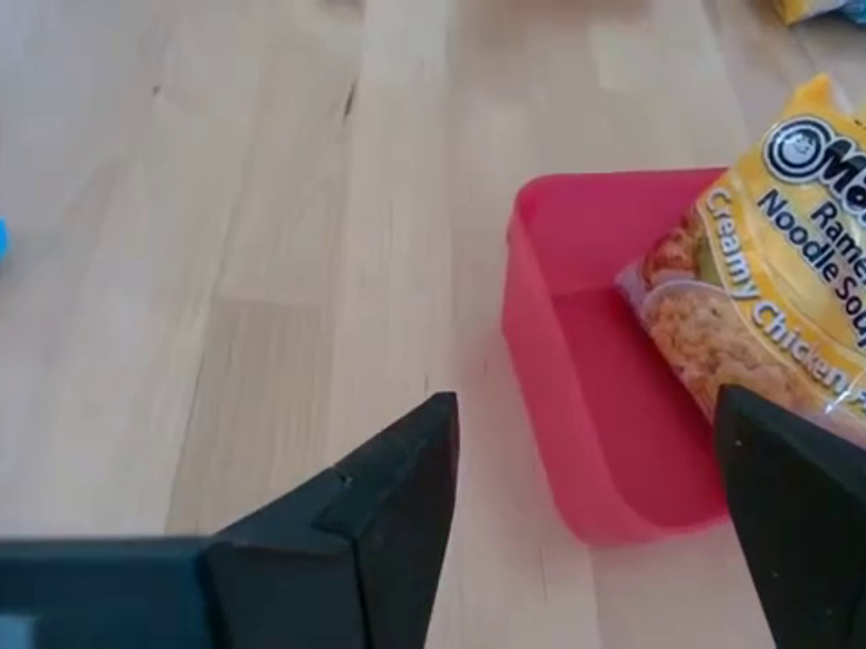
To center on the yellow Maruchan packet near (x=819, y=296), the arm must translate right.
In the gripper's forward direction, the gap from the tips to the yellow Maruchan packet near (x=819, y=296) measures 3.7 inches.
